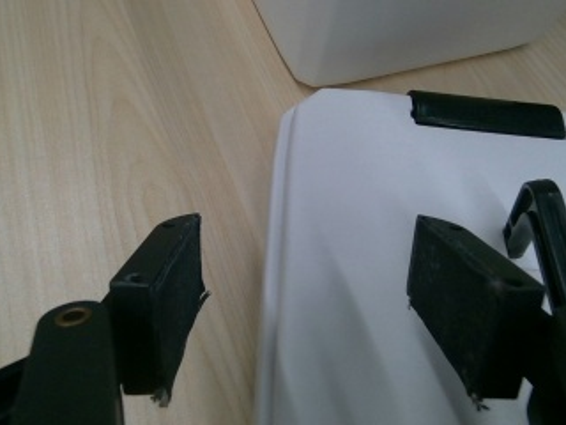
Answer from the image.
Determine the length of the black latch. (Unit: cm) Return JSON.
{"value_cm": 6.6}
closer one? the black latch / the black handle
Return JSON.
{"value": "black handle"}
